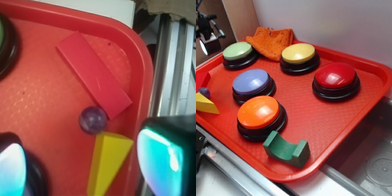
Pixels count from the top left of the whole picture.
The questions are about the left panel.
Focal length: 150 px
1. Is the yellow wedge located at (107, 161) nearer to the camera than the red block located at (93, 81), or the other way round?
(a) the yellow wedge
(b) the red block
a
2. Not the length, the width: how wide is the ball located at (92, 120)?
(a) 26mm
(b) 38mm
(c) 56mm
a
